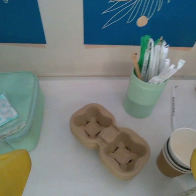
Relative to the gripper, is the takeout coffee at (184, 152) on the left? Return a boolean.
False
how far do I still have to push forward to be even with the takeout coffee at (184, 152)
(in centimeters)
23.5 cm
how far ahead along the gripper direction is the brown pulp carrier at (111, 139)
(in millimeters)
238 mm
